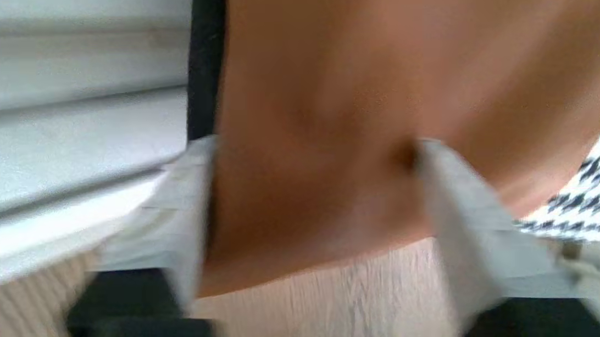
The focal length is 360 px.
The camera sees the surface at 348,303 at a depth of five hundred six millimetres.
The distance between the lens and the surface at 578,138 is one hundred seventy-three millimetres.
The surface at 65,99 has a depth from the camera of one hundred sixty millimetres.
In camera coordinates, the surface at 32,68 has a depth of one hundred fifty millimetres.
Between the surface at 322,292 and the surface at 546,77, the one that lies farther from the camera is the surface at 322,292.
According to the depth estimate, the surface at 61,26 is one hundred fifty-four millimetres from the camera.
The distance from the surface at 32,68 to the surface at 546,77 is two hundred twenty-two millimetres.
